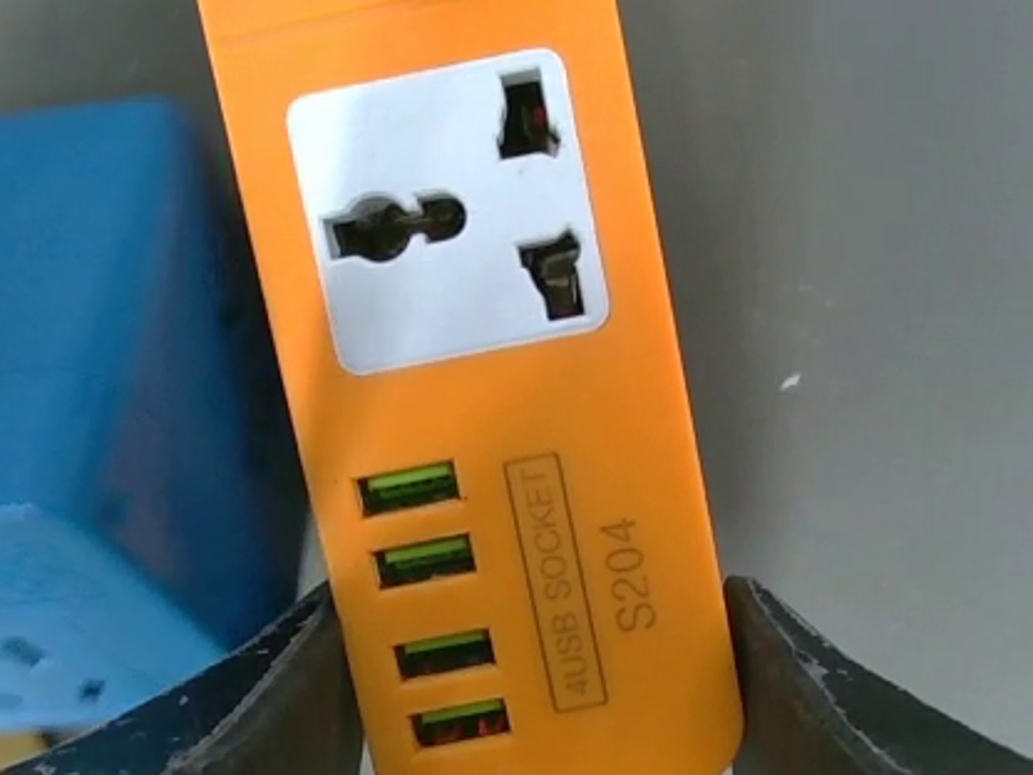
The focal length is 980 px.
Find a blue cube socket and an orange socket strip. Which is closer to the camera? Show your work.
Blue cube socket: at (43, 507), depth ≈ 9.1 cm
Orange socket strip: at (430, 110), depth ≈ 11.5 cm
Depths: 9.1 < 11.5
Closer: blue cube socket
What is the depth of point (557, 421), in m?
0.120
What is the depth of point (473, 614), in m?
0.123
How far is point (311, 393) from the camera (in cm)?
11.9
